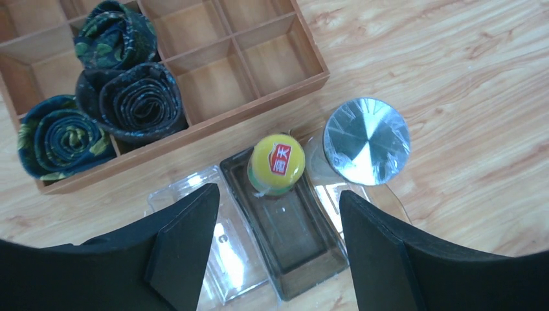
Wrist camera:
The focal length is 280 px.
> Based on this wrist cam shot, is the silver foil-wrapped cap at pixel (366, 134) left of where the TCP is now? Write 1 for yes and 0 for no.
0
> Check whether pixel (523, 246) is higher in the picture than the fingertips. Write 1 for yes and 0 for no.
0
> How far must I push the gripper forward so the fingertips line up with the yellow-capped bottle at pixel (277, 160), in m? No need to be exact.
0.03 m
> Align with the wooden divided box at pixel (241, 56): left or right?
left
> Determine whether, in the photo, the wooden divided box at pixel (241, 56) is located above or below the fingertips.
above
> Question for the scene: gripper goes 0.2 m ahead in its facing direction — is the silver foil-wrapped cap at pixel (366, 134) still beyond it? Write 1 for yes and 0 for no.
0
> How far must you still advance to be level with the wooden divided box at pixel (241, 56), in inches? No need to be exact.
9 in
